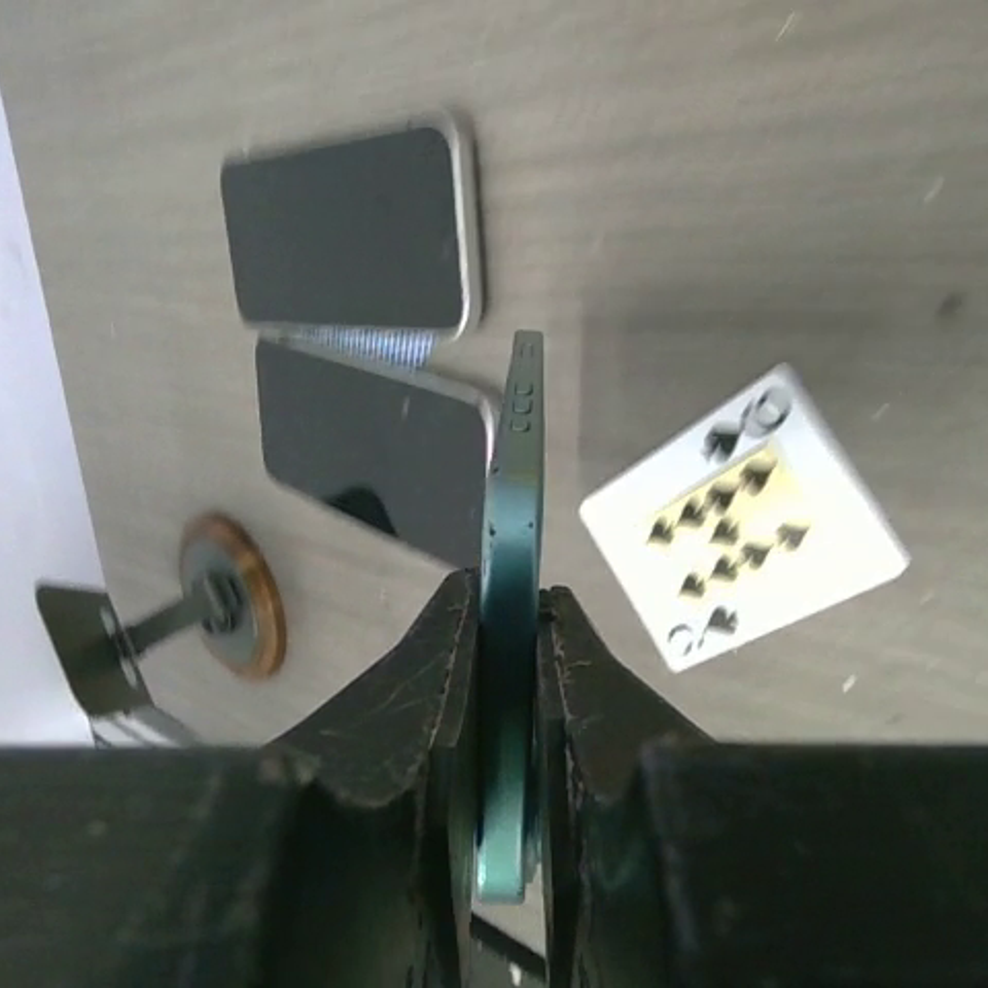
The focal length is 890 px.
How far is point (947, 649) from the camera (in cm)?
22.7
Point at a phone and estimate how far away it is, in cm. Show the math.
Location: (350, 210)
Edges: (342, 140), (368, 326)
Size in pixels = √((368 − 342)² + (326 − 140)²) = 188 px
Actual size ≈ 6.6 cm
Distance = focal length × actual size ÷ size in pixels = 890 × 6.6 ÷ 188 = 31.2 cm
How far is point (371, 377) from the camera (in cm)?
33.9
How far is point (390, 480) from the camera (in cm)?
34.9
